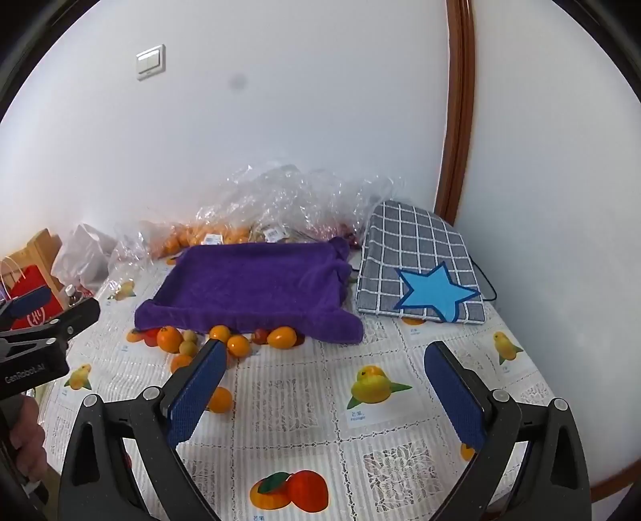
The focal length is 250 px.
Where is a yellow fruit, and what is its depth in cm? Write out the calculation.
Location: (283, 337)
Edge pixels: (267, 337), (297, 337)
Apparent span = 297 - 267 = 30 px
Physical span ≈ 4.3 cm
Distance from the camera = focal length × physical span / apparent span = 250 × 4.3 / 30 = 35.8 cm
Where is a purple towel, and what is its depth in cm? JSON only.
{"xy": [245, 288], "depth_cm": 45.2}
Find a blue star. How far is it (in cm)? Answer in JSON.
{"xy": [432, 290], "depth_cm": 41.9}
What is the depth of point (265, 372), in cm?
31.3
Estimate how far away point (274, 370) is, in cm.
31.6
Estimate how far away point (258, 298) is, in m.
0.43
